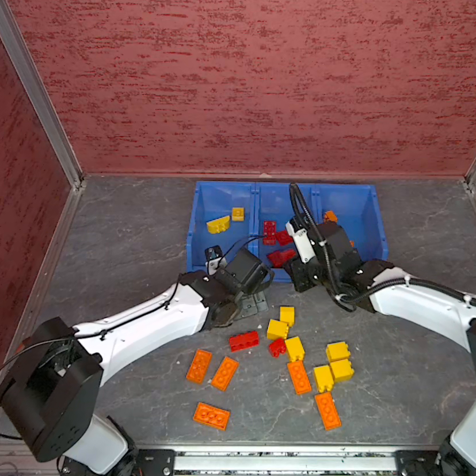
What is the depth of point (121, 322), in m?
0.505
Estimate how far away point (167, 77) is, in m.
1.014
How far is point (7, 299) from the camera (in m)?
0.954
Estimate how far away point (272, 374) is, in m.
0.876
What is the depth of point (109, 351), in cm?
46.6
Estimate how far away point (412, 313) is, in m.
0.594
